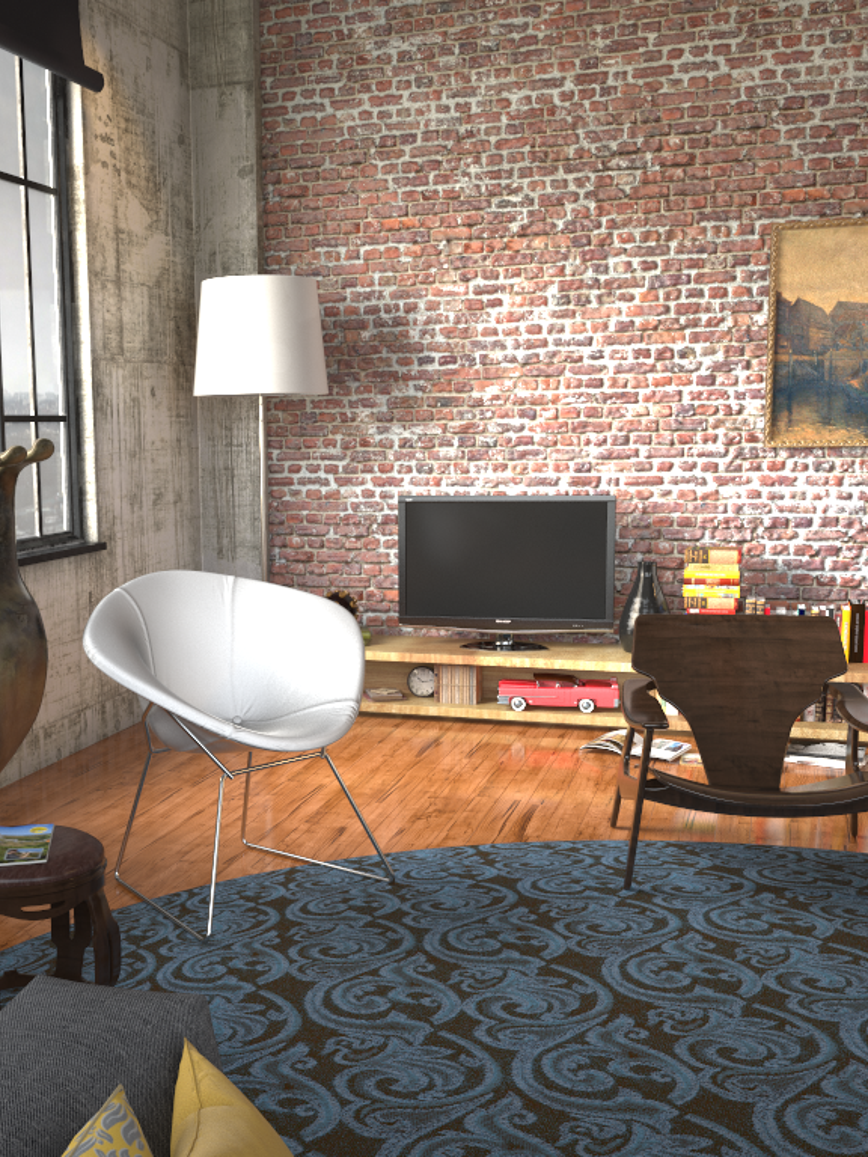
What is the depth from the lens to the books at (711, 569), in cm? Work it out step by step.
Edge pixels: (683, 570), (739, 568)
Actual span across the view ~ 27.2 cm
Span in pixels = sqrt((739 - 683)**2 + (570 - 568)**2) = 56 px
Focal length ~ 1340 px
Distance = focal length * actual span / span in pixels = 1340 * 27.2 / 56 = 650.9 cm
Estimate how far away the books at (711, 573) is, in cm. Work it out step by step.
Edge pixels: (683, 572), (740, 574)
Actual span across the view ~ 28.1 cm
Span in pixels = sqrt((740 - 683)**2 + (574 - 572)**2) = 57 px
Distance = focal length * actual span / span in pixels = 1340 * 28.1 / 57 = 660.6 cm
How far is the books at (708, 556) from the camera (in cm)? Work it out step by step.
Edge pixels: (684, 555), (740, 556)
Actual span across the view ~ 27.5 cm
Span in pixels = sqrt((740 - 684)**2 + (556 - 555)**2) = 56 px
Distance = focal length * actual span / span in pixels = 1340 * 27.5 / 56 = 658.0 cm
